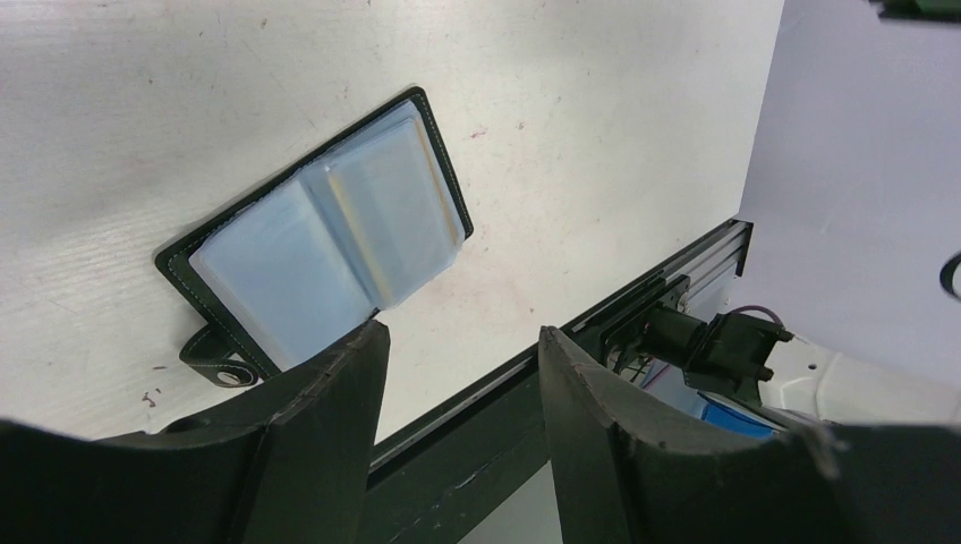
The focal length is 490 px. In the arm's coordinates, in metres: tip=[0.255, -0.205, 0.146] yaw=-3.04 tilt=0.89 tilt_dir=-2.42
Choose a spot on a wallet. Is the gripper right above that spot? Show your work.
Wallet: pixel (297, 256)
Going straight down, the gripper lands at: (275, 233)
Offset right in the image ≈ 0.008 m
Offset up in the image ≈ -0.014 m
Image right, in the arm's axes = (cos(yaw), sin(yaw)) = (cos(-3.04), sin(-3.04)) = (-0.995, -0.101)
Image up, in the arm's axes = (-sin(yaw), cos(yaw)) = (0.101, -0.995)
Move = offset right × image right + offset up × image up = 0.008 × (-0.995, -0.101) + (-0.014) × (0.101, -0.995) = (-0.009, 0.013) m
Goal = tip + move = (0.255, -0.205) + (-0.009, 0.013) = (0.246, -0.192) m
Distance to move = √((-0.009)² + 0.013²) = 0.016 m
Lined up (within 0.02 m)? 0.016 < 0.02, so yes
